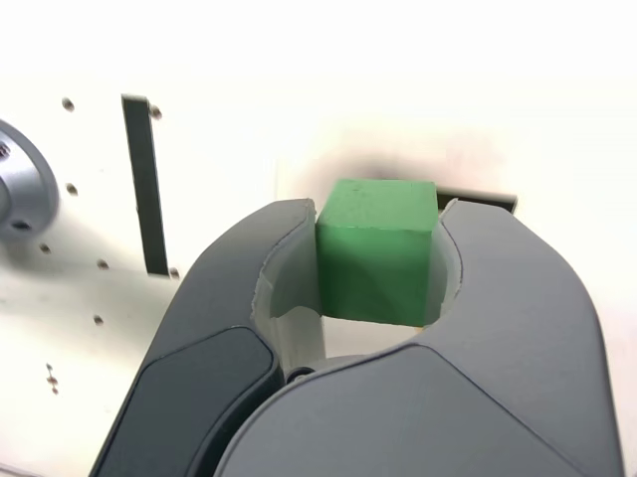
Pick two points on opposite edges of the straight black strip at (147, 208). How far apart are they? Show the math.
Real span ≈ 14.7 cm
Opposite edges: (134, 96), (156, 274)
Span in the image = sqrt((156 - 134)^2 + (274 - 96)^2) = 179 px
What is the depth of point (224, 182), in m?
0.293
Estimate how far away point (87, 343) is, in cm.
38.5
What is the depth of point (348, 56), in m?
0.246
